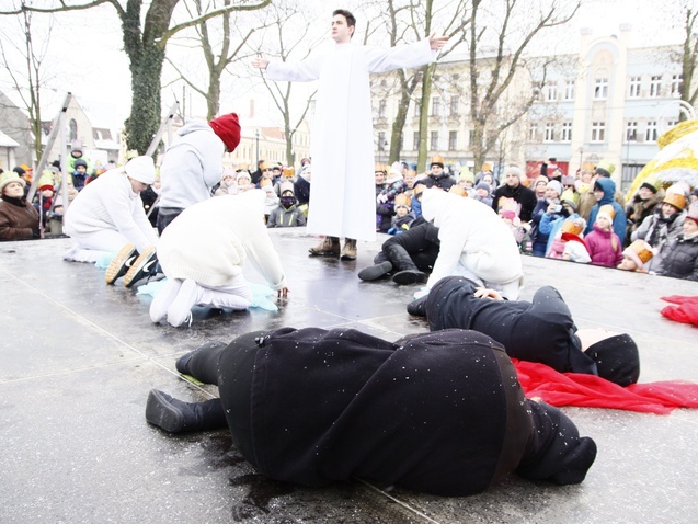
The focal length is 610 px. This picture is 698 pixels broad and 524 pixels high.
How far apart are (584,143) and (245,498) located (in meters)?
50.8

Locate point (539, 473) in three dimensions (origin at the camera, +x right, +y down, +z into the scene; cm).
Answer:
(64, 71, 201)

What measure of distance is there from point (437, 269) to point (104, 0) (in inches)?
597

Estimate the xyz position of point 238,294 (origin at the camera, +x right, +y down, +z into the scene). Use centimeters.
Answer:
(-80, 23, 441)

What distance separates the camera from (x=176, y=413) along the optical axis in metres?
2.30

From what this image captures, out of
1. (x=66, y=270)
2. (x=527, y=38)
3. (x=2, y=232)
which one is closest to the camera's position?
(x=66, y=270)

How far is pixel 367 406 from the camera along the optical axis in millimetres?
1810

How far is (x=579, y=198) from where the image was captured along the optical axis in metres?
10.4

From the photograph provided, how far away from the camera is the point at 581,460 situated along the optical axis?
201cm

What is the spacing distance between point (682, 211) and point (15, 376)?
7.57m

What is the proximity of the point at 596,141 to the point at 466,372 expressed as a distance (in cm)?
5089

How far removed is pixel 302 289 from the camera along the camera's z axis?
201 inches

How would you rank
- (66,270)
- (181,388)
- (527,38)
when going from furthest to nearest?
(527,38) > (66,270) > (181,388)

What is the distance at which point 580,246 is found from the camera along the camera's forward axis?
7.75 meters

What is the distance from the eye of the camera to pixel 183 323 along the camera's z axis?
13.0ft

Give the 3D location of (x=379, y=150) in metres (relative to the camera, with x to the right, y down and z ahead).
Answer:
(2.67, -9.62, 52.50)

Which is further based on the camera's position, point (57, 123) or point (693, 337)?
point (57, 123)

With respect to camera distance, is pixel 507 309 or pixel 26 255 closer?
pixel 507 309

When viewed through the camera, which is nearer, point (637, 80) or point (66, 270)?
point (66, 270)

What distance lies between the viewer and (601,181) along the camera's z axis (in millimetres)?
8886

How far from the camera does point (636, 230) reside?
8296 millimetres

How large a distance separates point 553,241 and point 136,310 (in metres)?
5.94

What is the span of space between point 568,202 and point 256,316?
649 cm
